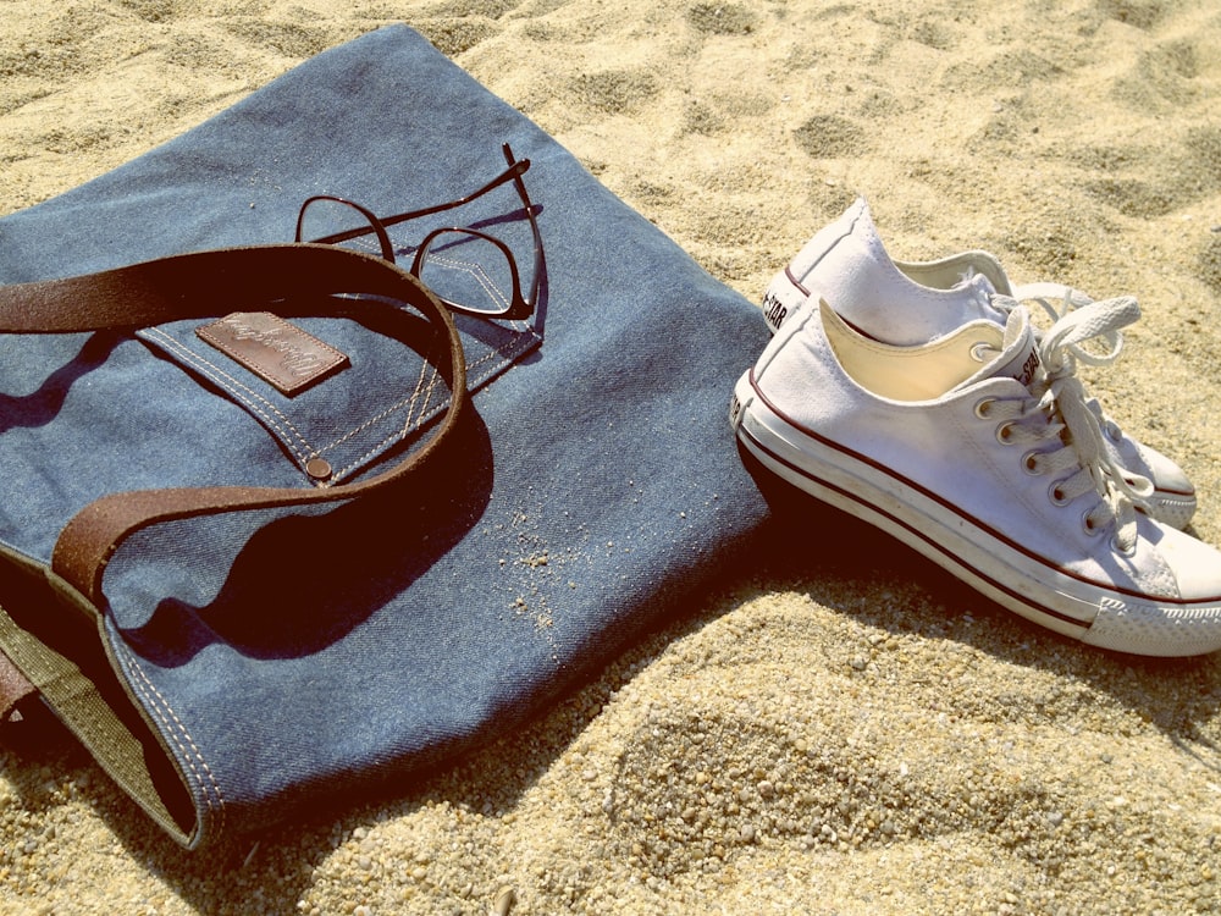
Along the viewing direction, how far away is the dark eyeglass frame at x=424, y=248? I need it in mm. 782mm
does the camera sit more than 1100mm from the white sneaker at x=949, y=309 no
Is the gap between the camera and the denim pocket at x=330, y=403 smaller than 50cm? no
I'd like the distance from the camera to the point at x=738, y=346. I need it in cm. 79.7cm
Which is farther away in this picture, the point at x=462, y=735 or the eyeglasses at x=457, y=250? the eyeglasses at x=457, y=250
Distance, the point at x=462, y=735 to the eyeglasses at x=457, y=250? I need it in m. 0.293m
